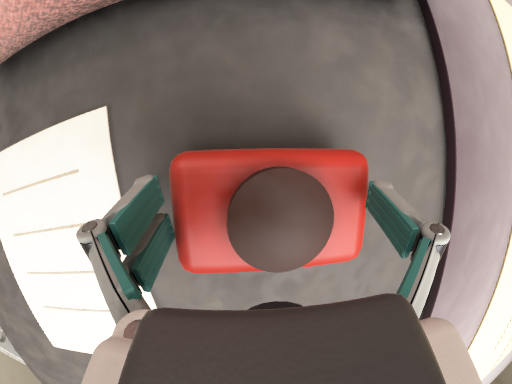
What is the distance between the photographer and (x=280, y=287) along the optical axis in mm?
213

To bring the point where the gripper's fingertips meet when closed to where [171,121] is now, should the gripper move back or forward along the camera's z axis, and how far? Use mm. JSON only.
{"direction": "forward", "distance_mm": 43}

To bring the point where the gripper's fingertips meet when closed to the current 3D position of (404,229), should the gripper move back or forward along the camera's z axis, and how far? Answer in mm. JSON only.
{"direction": "back", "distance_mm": 43}

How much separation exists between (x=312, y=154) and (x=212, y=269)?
3.68 inches

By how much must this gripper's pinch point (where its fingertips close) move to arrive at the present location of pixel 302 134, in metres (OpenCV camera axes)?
(0.032, -0.053, 0.056)

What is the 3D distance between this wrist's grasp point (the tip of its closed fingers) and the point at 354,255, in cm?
7.5

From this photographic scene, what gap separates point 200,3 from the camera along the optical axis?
0.517 feet

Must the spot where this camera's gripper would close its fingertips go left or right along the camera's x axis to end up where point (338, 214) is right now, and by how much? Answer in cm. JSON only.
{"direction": "right", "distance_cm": 4.5}

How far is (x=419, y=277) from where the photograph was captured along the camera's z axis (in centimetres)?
6.2

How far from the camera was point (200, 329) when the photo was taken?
2.0cm

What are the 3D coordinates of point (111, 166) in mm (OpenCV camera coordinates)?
(-124, -22, 174)

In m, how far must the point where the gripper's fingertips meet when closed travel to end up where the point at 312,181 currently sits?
0.028

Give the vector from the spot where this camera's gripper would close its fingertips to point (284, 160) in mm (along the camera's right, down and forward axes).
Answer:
(10, -23, 0)

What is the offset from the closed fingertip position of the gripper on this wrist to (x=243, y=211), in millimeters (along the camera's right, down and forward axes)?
(-13, 5, -14)

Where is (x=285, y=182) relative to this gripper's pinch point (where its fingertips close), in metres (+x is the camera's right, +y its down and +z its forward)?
(0.009, -0.010, -0.014)

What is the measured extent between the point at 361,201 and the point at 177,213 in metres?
0.115

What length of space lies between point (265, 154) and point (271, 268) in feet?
0.214

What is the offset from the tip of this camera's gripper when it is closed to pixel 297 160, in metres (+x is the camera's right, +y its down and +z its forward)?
(0.018, -0.023, 0.000)

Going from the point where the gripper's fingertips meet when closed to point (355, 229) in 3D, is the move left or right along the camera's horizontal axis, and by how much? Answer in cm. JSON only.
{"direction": "right", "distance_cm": 5.9}

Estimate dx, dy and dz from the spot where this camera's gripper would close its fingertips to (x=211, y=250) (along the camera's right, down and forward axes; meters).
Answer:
(-0.033, 0.030, 0.003)
